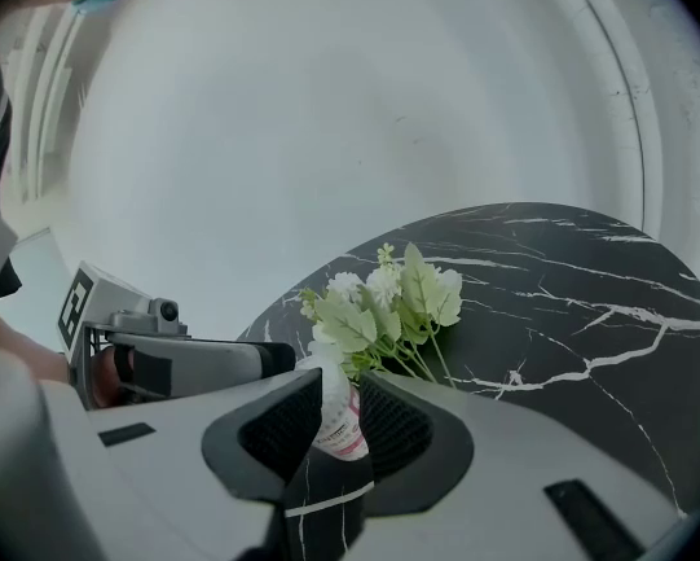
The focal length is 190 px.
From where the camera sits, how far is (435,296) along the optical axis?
0.597 ft

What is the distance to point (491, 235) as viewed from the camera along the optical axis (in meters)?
0.291

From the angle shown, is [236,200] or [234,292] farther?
[234,292]

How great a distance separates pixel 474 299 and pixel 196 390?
256mm

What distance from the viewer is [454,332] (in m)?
0.185

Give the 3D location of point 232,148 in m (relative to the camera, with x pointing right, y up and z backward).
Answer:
(-0.380, 0.433, -0.502)

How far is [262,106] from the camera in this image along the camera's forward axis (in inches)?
17.46

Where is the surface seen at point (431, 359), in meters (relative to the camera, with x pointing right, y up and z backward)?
(0.078, -0.075, -0.173)

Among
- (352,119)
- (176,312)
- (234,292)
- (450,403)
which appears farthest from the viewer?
(234,292)

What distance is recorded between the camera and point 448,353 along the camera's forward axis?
0.556ft

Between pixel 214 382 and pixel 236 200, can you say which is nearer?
pixel 214 382

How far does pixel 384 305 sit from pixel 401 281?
0.029 metres

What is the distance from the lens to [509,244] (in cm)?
24.7

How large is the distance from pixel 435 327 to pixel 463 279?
100 mm

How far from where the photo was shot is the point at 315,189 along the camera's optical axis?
1.840 ft

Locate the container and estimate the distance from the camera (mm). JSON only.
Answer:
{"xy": [340, 426], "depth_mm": 102}

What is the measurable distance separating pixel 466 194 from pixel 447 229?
8.42 inches

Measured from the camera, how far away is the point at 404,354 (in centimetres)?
18.0

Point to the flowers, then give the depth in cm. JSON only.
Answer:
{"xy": [386, 299], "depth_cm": 19.2}
